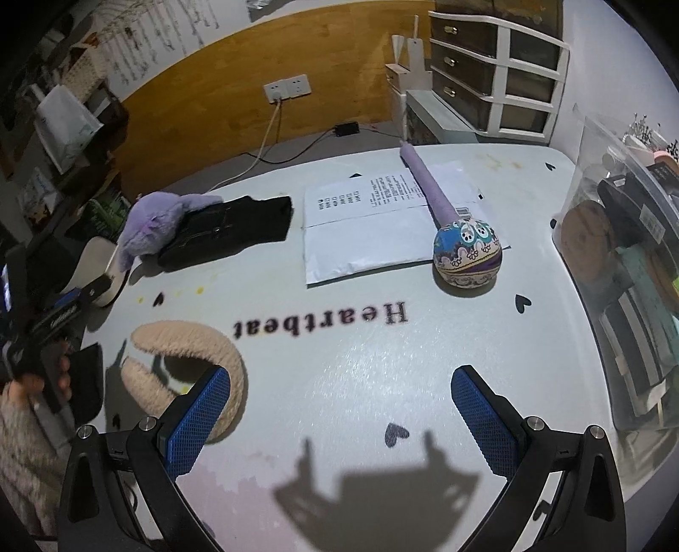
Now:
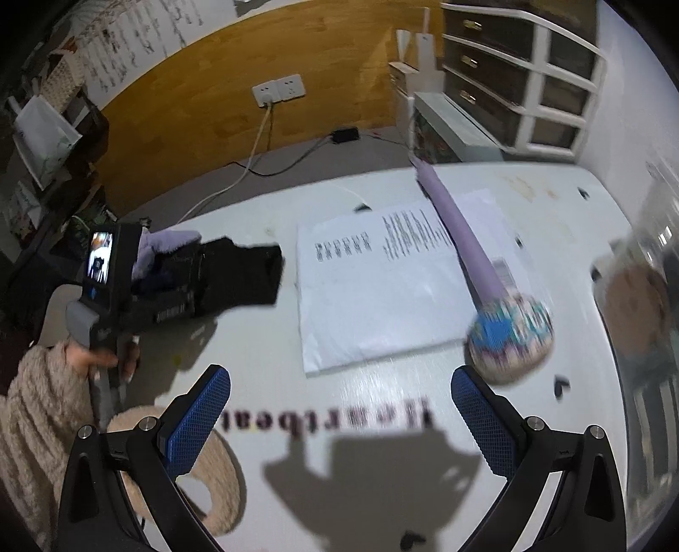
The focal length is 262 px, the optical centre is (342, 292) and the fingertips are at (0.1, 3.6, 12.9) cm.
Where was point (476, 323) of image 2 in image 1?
[436, 238]
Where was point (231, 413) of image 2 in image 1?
[243, 324]
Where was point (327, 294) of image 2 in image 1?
[326, 230]
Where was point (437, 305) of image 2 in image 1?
[412, 236]
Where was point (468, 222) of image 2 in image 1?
[437, 181]
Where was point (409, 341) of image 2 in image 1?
[389, 260]
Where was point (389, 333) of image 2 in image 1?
[373, 254]
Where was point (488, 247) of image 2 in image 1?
[454, 199]
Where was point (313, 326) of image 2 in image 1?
[315, 251]
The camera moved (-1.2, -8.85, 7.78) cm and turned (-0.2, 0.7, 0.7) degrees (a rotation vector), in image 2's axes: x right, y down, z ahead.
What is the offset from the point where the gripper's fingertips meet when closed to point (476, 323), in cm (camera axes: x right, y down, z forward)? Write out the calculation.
Match in image 1: (436, 238)
Lens distortion: too large to triangulate
Estimated depth ≈ 19.8 cm
Right of the camera ≈ 11.2 cm
Down from the camera ≈ 2.6 cm
From the fingertips = (right, down, depth) - fingertips = (11.2, 2.6, 19.8) - (0.1, 3.6, 12.9) = (11.1, -1.0, 6.9) cm
Would the fingertips close on that exact spot? no
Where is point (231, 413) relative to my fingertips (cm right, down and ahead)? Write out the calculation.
Match in image 1: (243, 324)
Lens distortion: too large to triangulate
Estimated depth ≈ 23.9 cm
Right of the camera ≈ -11.8 cm
Down from the camera ≈ 12.9 cm
From the fingertips = (right, down, depth) - fingertips = (-11.8, 12.9, 23.9) - (0.1, 3.6, 12.9) = (-11.9, 9.3, 11.0) cm
Would the fingertips close on that exact spot? no
